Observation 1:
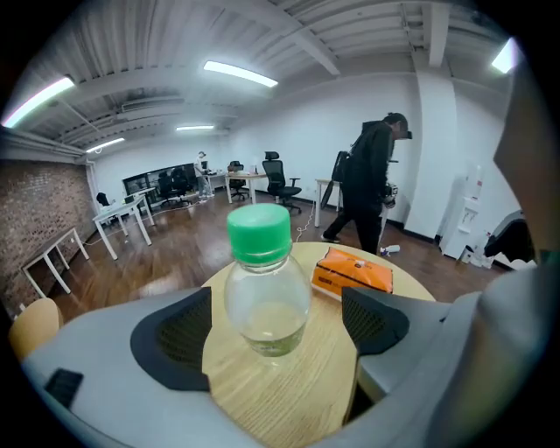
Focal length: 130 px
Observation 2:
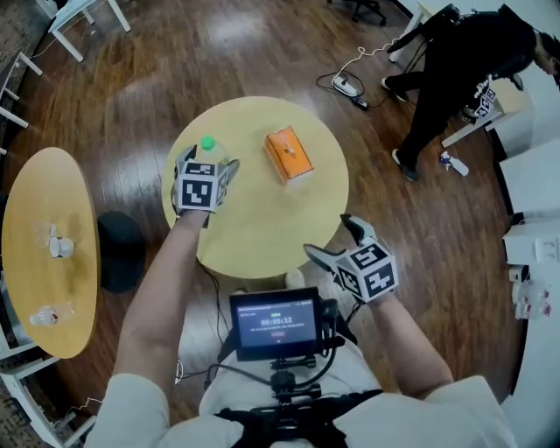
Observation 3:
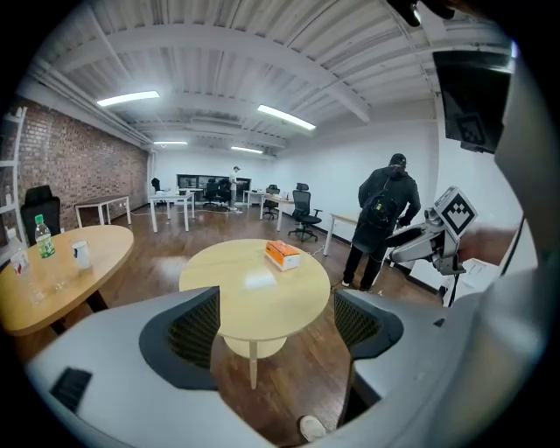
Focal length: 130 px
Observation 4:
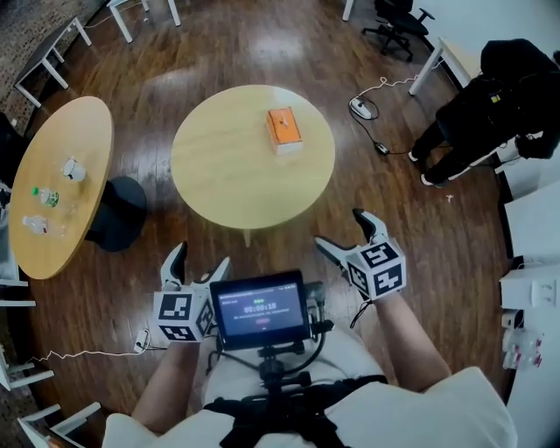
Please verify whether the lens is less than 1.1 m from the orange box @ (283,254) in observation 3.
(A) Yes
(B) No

A

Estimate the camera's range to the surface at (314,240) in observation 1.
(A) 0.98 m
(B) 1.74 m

B

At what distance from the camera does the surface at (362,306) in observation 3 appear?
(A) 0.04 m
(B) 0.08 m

B

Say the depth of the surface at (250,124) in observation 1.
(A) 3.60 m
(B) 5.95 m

A

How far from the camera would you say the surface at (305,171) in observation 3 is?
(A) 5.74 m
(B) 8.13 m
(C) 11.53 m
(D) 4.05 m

D

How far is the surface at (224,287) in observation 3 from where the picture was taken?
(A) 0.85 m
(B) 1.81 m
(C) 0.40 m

C

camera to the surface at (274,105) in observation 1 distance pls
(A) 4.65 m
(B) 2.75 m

B

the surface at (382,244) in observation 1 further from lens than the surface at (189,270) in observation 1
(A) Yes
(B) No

A

